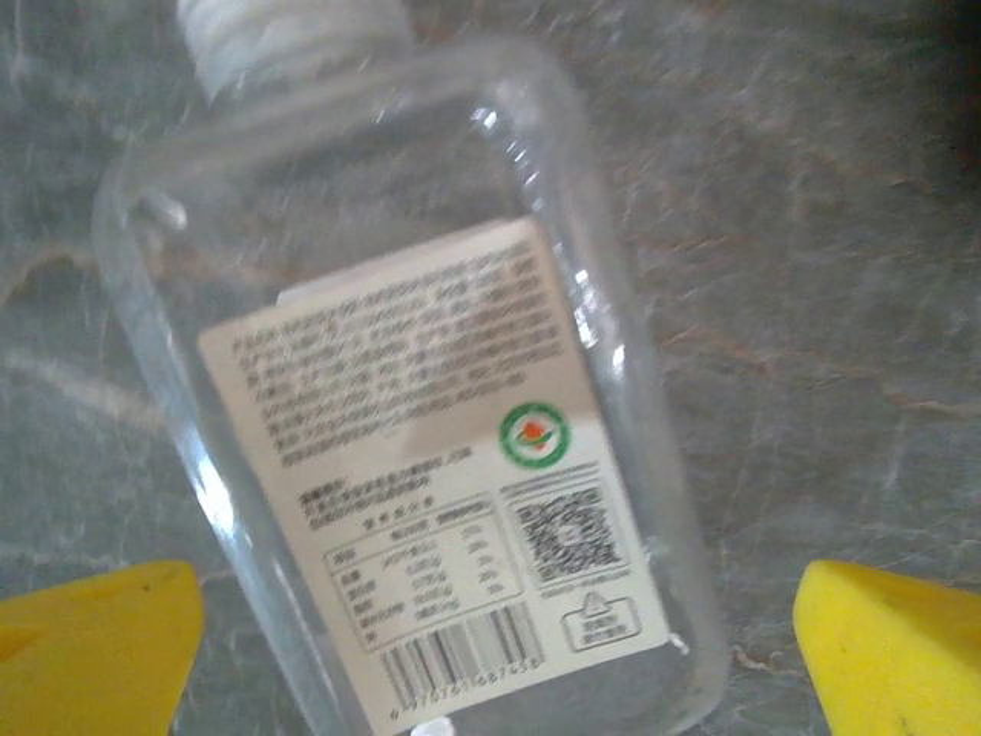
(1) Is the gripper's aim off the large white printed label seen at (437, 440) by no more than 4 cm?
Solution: yes
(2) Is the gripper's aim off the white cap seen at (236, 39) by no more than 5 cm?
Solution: no
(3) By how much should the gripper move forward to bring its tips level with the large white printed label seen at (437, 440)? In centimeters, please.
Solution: The large white printed label seen at (437, 440): 2.1 cm.
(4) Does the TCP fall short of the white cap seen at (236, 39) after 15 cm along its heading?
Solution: no
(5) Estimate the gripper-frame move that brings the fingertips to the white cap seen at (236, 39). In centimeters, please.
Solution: In gripper coordinates, the offset from the fingertips to the white cap seen at (236, 39) is 6.1 cm to the left, 8.0 cm up and 8.8 cm forward.
